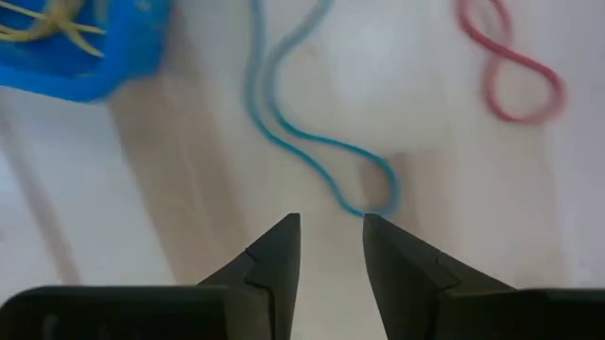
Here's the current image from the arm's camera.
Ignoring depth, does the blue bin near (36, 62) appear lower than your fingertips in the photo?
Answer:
No.
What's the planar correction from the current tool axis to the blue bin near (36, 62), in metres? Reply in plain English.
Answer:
Correction is 0.106 meters to the left and 0.054 meters up.
